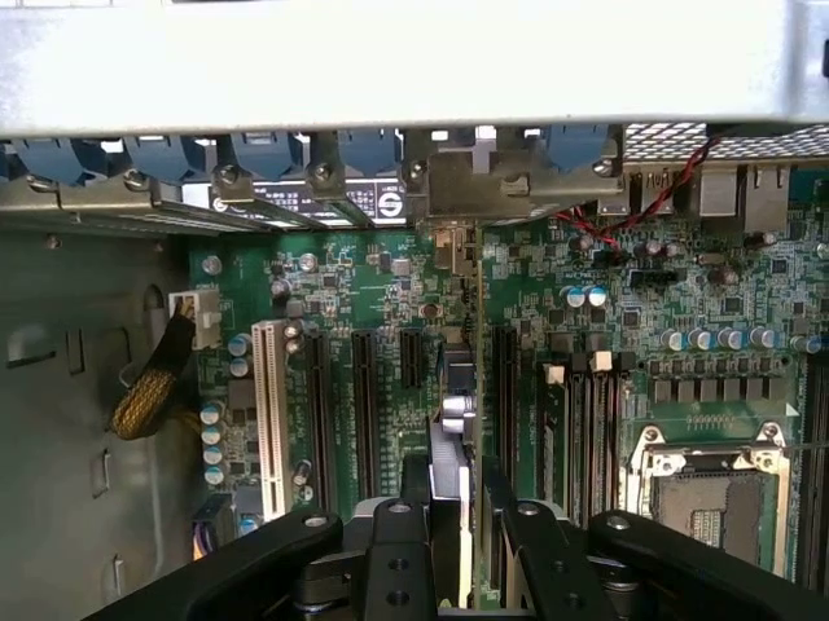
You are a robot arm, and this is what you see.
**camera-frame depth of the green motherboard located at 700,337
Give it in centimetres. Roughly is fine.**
22cm.

